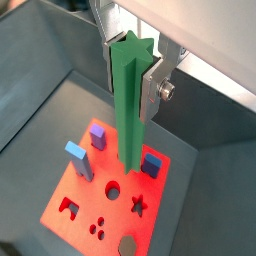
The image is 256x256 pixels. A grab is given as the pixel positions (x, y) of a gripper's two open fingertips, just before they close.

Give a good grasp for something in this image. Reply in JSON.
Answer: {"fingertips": [[134, 171], [167, 163]]}

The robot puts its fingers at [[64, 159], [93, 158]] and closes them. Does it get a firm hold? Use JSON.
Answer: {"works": true}

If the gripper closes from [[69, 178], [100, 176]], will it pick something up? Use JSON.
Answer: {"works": false, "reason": "slips"}

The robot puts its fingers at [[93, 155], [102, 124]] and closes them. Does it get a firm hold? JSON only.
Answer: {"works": true}

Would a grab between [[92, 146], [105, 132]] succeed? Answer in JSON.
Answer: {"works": true}

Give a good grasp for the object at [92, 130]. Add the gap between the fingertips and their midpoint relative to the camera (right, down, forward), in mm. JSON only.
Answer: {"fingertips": [[90, 147], [106, 131]], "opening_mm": 51, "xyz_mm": [-67, 21, 397]}

